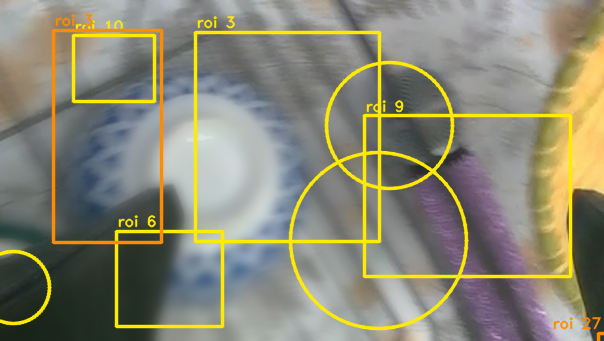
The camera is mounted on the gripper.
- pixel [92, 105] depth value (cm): 35.5
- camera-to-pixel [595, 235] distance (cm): 12.6
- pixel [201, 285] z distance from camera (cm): 30.4
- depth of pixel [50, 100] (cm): 35.0
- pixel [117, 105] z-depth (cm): 30.4
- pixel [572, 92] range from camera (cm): 22.2
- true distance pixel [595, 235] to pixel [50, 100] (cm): 29.3
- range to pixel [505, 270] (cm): 37.1
